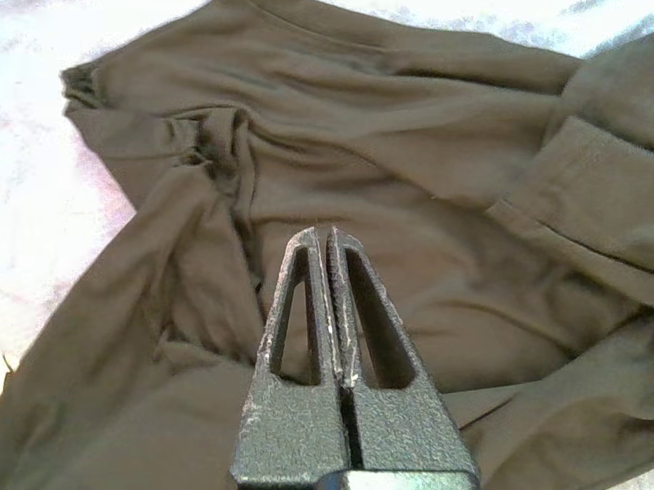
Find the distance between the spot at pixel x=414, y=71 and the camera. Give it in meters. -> About 0.286 m
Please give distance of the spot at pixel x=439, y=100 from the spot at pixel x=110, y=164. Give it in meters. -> About 0.252 m
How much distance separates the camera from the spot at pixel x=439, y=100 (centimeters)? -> About 27.5 cm
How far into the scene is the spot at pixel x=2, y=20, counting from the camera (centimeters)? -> About 40.8 cm
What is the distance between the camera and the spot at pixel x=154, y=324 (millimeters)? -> About 333 mm
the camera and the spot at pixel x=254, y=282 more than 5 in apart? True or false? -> True
